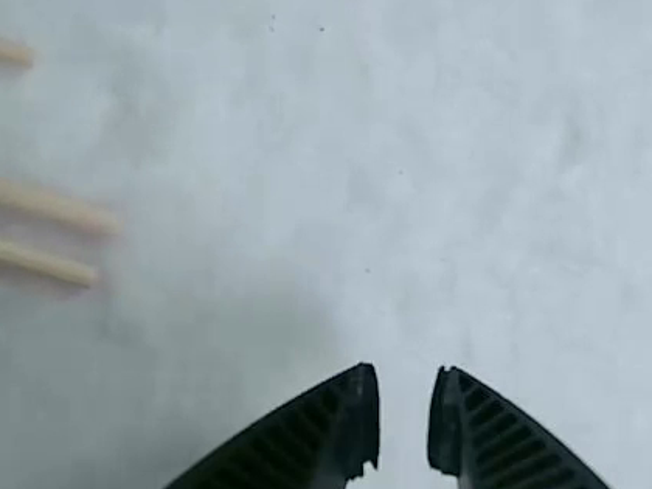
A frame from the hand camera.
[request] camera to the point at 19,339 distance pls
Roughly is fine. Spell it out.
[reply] one hundred thirty-three millimetres
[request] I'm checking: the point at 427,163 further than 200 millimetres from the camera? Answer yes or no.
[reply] no
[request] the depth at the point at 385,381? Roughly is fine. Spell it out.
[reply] one hundred forty-six millimetres
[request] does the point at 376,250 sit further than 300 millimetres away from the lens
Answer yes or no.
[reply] no
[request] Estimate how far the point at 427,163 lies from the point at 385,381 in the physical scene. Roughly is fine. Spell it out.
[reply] fifty-one millimetres
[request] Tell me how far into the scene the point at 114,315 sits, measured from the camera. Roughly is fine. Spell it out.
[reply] one hundred thirty-eight millimetres
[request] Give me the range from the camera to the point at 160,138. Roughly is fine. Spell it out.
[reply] one hundred forty-eight millimetres
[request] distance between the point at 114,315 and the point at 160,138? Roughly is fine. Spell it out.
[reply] thirty-seven millimetres
